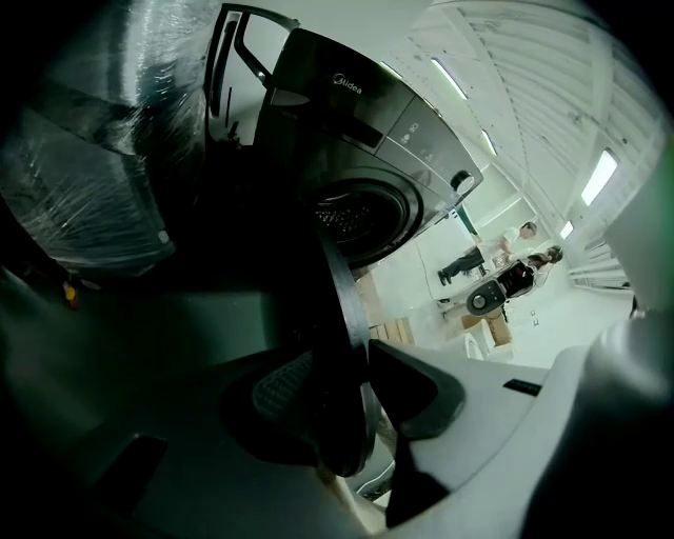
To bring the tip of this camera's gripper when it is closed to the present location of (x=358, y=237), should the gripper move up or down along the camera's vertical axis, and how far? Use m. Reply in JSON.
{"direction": "up", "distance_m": 0.174}

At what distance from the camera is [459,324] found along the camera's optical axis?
1.86 metres

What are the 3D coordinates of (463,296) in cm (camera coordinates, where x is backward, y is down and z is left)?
(-149.7, 33.6, -141.3)

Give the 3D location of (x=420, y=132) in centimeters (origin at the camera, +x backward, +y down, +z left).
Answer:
(-21.9, -24.6, -15.1)

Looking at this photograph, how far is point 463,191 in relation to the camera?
13.88 inches

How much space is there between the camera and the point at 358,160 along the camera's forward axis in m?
0.27

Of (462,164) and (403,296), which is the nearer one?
(462,164)

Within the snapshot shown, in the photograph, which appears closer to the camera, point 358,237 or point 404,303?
point 358,237

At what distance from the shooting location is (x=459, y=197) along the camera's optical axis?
395 millimetres

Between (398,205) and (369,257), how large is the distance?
0.943 feet

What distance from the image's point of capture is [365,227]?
61.7 cm

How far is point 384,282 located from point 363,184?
1309mm

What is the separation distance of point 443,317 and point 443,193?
1978 mm

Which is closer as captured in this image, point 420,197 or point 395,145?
point 395,145

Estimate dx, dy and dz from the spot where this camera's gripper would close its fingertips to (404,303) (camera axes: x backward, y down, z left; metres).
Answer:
(-1.432, 0.331, -0.683)

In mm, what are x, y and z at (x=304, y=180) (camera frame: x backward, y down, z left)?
(-294, -173, 66)

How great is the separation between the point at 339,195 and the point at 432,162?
0.721 ft

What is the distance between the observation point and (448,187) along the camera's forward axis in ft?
1.15

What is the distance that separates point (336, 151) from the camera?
247mm

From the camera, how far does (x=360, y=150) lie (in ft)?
0.82

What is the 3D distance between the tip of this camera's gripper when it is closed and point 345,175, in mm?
302

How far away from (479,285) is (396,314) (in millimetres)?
972

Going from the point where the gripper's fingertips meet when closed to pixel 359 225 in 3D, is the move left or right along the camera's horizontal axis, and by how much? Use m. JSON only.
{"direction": "right", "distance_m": 0.079}

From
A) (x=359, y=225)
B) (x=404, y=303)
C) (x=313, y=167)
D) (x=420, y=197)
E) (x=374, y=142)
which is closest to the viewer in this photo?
(x=374, y=142)

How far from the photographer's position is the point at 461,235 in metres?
2.73

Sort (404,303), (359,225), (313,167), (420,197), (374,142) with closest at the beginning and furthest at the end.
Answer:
(374,142), (313,167), (420,197), (359,225), (404,303)

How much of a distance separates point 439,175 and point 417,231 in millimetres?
230
